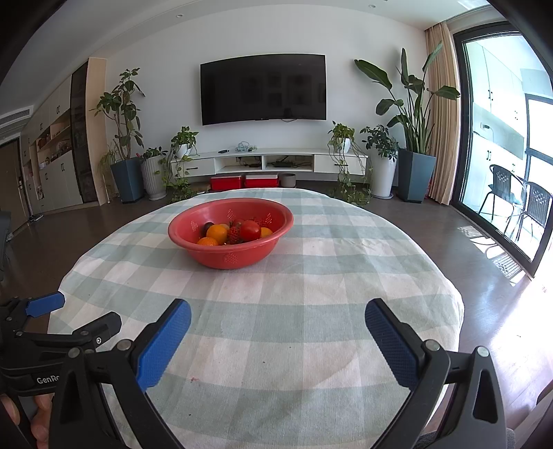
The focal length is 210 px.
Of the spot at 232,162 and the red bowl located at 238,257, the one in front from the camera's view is the red bowl located at 238,257.
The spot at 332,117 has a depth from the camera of 192 centimetres.
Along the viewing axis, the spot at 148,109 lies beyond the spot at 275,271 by 160 centimetres.
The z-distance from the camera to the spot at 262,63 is 163 centimetres.
